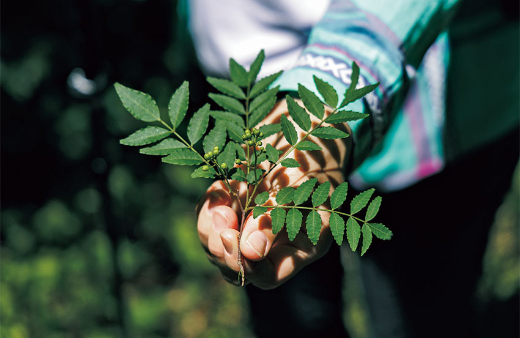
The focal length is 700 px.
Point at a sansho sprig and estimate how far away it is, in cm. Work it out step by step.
Pixel: (248, 150)
Endpoints: (116, 84), (390, 231)
Size in pixels = sqrt((390 - 116)^2 + (231 - 84)^2) = 311 px
Real size ≈ 18.3 cm
Distance from the camera = focal length * real size / size in pixels = 700 * 18.3 / 311 = 41.2 cm
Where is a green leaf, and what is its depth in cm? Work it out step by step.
Pixel: (145, 136)
Endpoints: (119, 142), (170, 131)
Size in pixels = sqrt((170 - 119)^2 + (142 - 131)^2) = 52 px
Real size ≈ 3.0 cm
Distance from the camera = focal length * real size / size in pixels = 700 * 3.0 / 52 = 40.4 cm
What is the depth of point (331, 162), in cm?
44.2
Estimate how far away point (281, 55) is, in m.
0.562
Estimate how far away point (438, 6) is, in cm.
49.8
